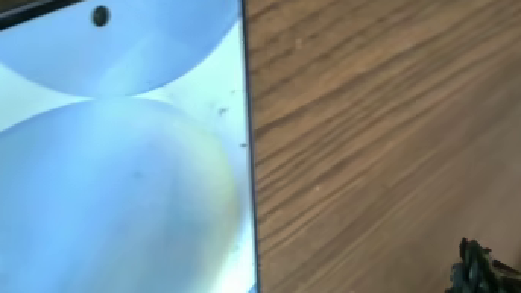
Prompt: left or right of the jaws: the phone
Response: Left.

